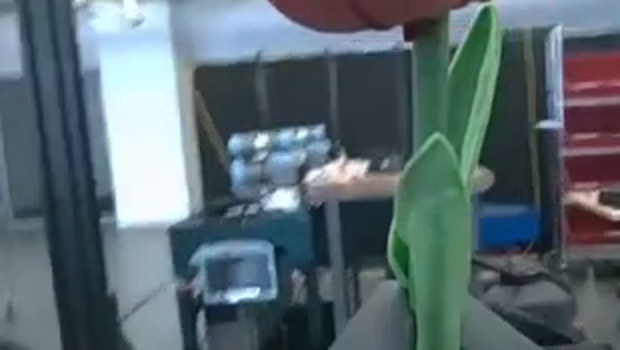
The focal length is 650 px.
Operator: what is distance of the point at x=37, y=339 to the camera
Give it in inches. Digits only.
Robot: 154.0
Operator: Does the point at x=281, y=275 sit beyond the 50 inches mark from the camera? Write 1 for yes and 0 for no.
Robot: 1
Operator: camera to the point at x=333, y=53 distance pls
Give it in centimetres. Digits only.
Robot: 459.9
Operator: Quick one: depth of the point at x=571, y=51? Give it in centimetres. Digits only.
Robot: 398.4
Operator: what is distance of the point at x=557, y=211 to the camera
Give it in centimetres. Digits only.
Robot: 394.3
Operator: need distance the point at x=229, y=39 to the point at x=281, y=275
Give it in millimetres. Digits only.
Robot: 2692
